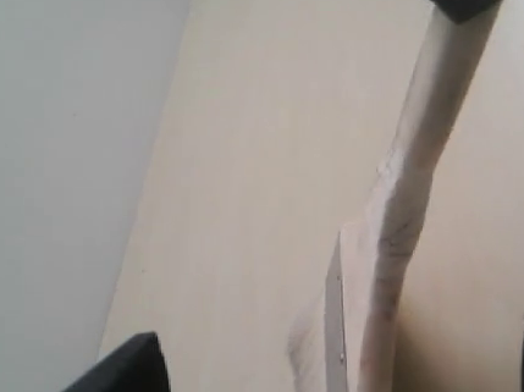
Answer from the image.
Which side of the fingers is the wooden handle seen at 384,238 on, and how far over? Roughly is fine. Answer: right: 1 cm
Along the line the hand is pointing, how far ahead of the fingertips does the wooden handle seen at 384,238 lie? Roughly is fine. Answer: 5 cm
